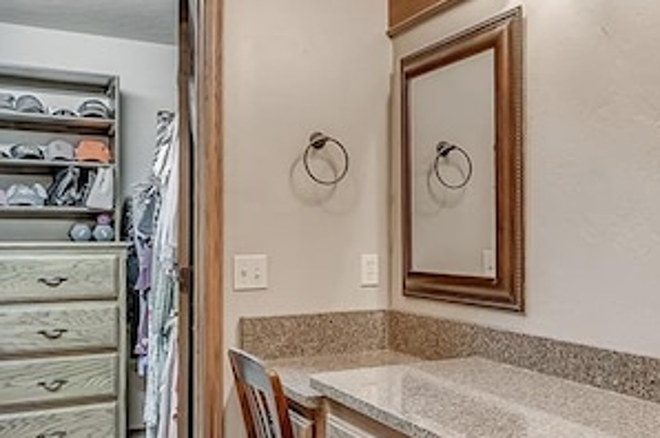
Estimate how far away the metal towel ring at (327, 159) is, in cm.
266.6
